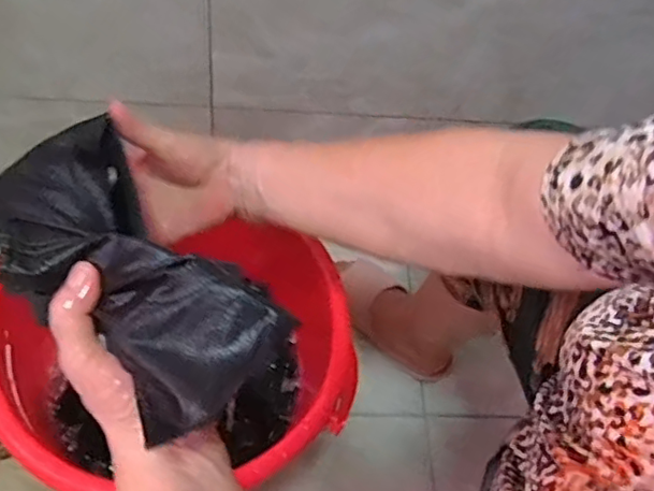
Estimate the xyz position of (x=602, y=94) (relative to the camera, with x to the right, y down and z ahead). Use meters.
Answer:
(0.337, -0.187, 0.797)

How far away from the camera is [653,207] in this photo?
30.1cm

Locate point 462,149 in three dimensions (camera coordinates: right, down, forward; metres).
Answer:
(0.090, -0.064, 0.428)

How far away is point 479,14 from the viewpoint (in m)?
0.710

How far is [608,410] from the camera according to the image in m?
0.293

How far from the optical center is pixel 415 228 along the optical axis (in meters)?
0.442

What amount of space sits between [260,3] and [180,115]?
20.8cm

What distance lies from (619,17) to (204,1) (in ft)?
1.528

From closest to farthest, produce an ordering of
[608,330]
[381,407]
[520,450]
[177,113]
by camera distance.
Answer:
[608,330] < [520,450] < [177,113] < [381,407]

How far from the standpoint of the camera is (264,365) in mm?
715

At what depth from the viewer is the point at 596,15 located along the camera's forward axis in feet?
2.381

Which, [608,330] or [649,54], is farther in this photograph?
[649,54]

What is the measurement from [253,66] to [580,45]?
384mm

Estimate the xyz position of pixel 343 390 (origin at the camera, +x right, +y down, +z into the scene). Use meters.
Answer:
(0.013, 0.132, 0.575)

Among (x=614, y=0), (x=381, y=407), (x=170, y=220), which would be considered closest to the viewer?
(x=170, y=220)

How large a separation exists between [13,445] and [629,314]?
469mm

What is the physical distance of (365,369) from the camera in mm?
939

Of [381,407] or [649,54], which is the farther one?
[381,407]

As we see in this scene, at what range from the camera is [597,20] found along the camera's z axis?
732 mm

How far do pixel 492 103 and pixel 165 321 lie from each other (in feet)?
1.990

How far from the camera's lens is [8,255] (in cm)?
33.4

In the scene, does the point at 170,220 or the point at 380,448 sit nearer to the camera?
the point at 170,220

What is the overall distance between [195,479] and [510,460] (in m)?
0.187
